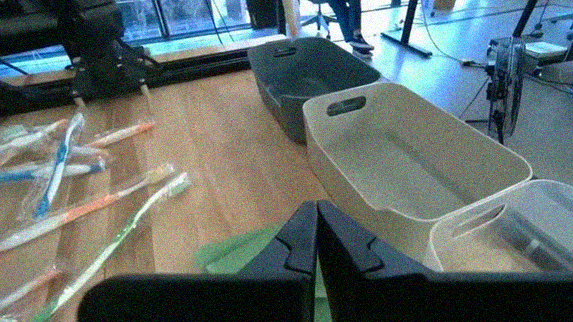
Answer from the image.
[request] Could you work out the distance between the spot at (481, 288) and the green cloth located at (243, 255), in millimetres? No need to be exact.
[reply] 242 mm
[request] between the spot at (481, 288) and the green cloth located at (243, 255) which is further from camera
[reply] the green cloth located at (243, 255)
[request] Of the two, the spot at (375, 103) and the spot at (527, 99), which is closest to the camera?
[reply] the spot at (375, 103)
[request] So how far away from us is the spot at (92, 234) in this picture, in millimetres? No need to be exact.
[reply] 294 mm
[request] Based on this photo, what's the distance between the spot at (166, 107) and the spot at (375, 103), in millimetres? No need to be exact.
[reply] 342 mm
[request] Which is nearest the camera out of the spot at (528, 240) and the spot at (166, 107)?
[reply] the spot at (528, 240)
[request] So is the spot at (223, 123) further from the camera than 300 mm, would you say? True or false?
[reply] true
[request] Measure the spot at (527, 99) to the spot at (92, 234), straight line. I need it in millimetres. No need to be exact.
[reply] 2787 mm
